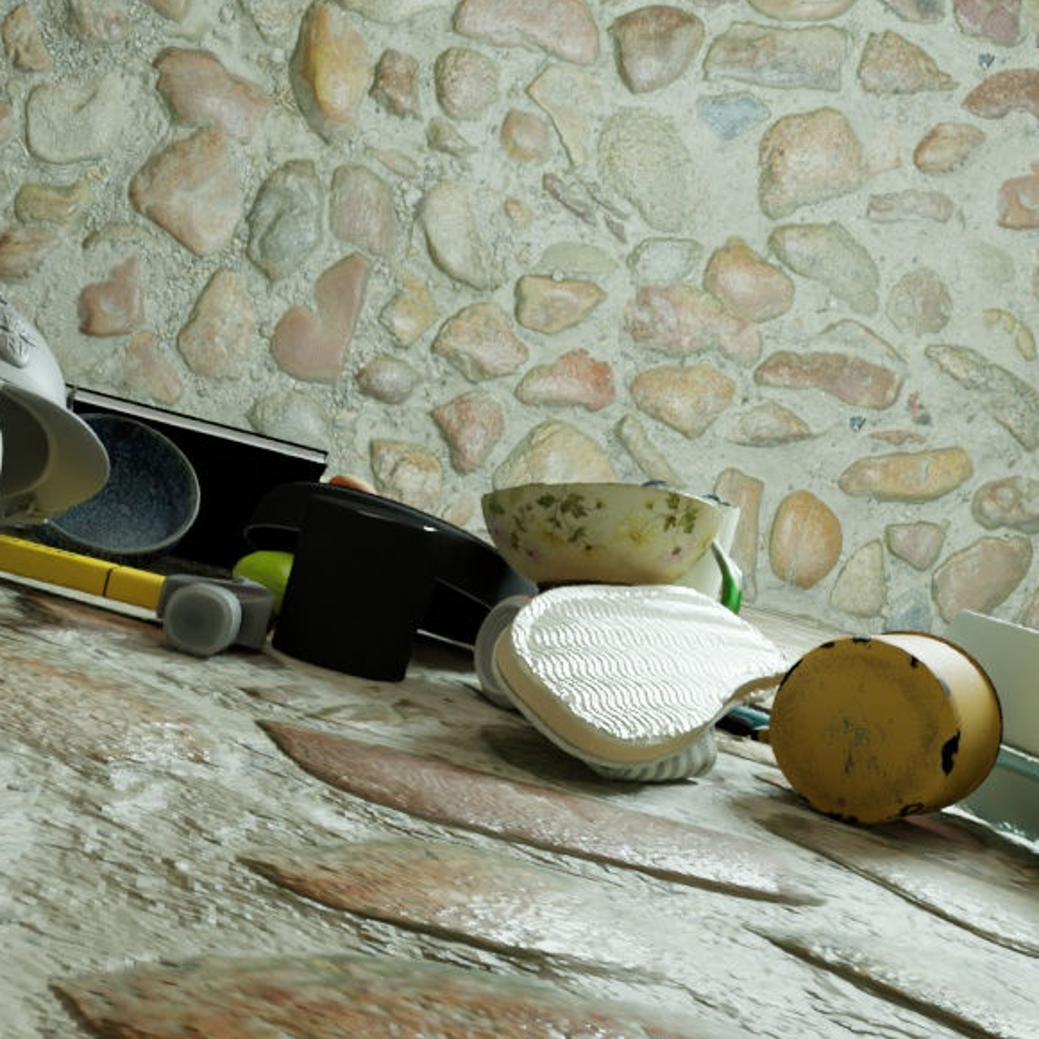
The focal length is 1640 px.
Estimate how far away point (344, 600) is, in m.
0.898
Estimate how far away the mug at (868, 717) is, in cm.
87.1
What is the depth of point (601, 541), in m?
0.942
